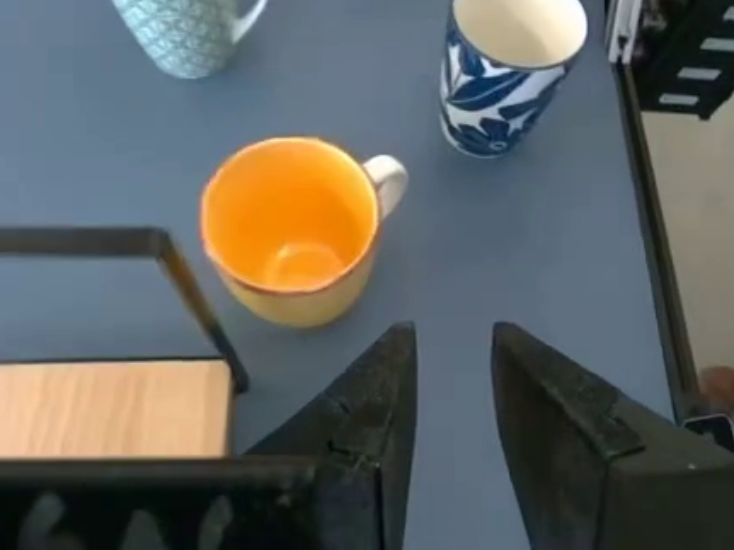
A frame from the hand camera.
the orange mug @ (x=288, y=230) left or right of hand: left
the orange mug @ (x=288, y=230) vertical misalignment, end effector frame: down: 50 mm
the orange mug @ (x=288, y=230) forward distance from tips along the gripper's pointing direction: 226 mm
